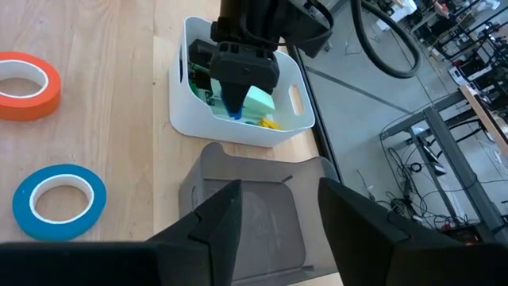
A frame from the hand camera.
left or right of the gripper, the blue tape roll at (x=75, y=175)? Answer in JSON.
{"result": "left"}
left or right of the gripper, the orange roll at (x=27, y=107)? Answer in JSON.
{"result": "left"}
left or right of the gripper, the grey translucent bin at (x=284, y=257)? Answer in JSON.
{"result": "right"}
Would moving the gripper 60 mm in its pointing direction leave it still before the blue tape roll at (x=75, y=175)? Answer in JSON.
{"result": true}
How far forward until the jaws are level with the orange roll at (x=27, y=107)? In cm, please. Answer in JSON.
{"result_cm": 12.9}
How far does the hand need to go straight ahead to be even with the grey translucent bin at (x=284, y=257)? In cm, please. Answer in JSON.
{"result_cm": 16.8}
